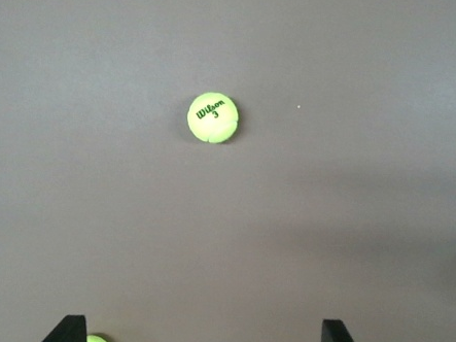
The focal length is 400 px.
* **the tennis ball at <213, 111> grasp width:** 6.7 cm
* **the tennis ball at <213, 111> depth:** 52.1 cm
